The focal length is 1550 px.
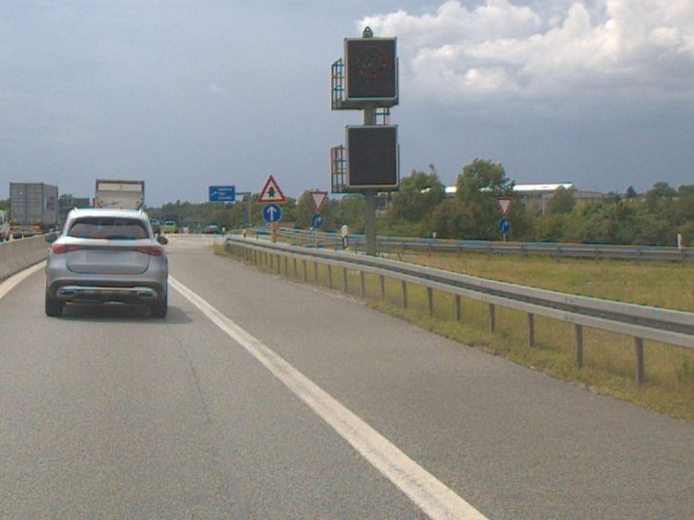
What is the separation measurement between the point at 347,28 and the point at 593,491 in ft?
111

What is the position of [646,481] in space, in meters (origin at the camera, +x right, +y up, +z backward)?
(1.73, -1.23, -9.44)

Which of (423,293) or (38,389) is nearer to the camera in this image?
(38,389)

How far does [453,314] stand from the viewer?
24.5 meters

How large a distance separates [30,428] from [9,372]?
157 inches

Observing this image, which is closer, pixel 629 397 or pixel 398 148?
pixel 629 397

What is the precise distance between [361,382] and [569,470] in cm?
534

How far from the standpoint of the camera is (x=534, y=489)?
898 cm

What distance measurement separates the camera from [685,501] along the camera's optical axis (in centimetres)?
870

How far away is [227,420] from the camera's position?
11732mm

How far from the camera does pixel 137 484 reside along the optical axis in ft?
29.1

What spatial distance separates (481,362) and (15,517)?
10.3 metres

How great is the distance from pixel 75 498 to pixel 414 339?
12.5 meters

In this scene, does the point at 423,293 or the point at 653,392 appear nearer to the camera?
the point at 653,392

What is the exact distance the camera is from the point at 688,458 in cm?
1049

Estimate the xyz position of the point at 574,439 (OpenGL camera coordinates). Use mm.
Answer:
(1580, -1203, -11254)

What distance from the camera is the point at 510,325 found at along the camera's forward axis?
22.3m

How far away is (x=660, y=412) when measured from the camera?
43.6 ft

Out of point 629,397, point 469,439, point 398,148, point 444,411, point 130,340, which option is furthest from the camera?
point 398,148

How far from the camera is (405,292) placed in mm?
27897

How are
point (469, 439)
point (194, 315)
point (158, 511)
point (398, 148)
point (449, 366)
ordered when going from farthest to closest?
point (398, 148) → point (194, 315) → point (449, 366) → point (469, 439) → point (158, 511)

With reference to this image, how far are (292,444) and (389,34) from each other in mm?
32209

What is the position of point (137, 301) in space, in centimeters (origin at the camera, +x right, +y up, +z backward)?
(-306, -57, -2249)
